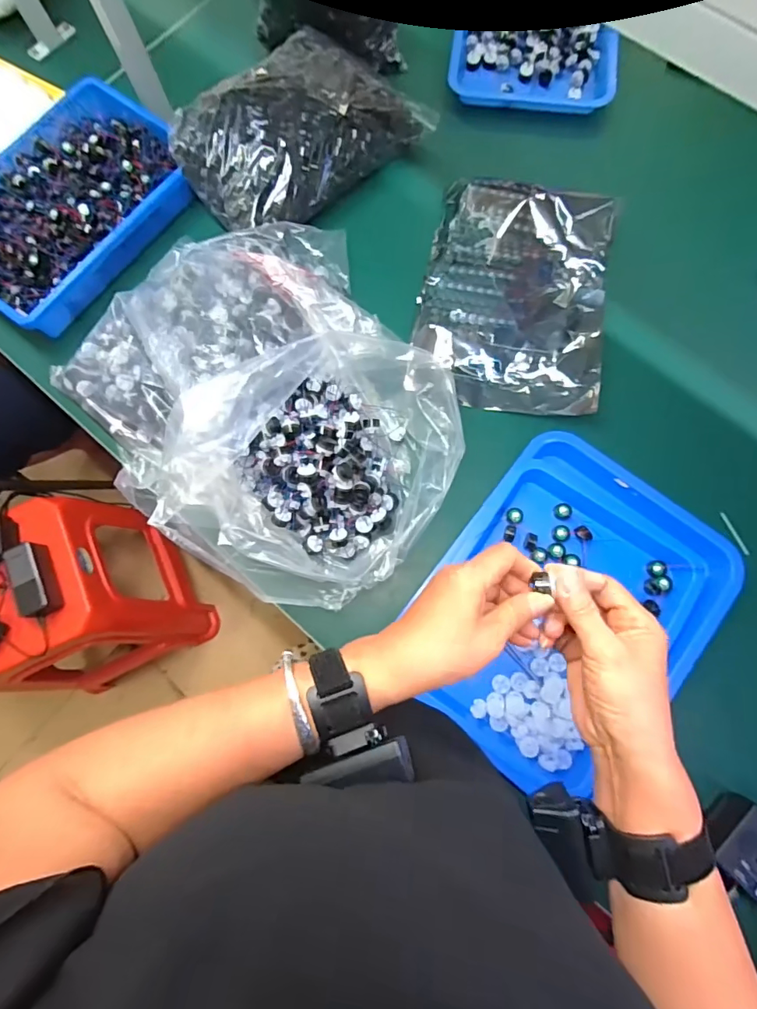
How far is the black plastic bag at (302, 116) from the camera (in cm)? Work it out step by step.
Edge pixels: (203, 205), (379, 75)
Physical size ~ 31.7 cm
Apparent size = sqrt((379 - 203)**2 + (205 - 75)**2) = 219 px
Focal length ~ 470 px
Distance = focal length * physical size / apparent size = 470 * 31.7 / 219 = 68.0 cm
